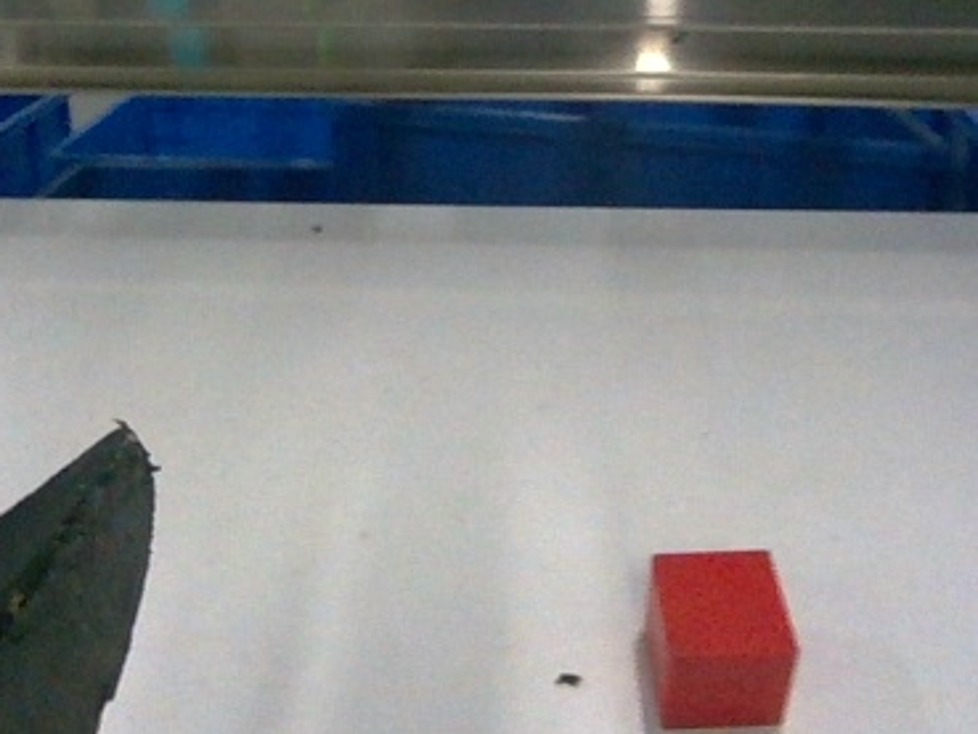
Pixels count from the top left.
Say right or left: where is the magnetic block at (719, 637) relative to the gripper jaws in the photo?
right
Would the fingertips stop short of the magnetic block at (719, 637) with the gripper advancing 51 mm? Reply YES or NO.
YES
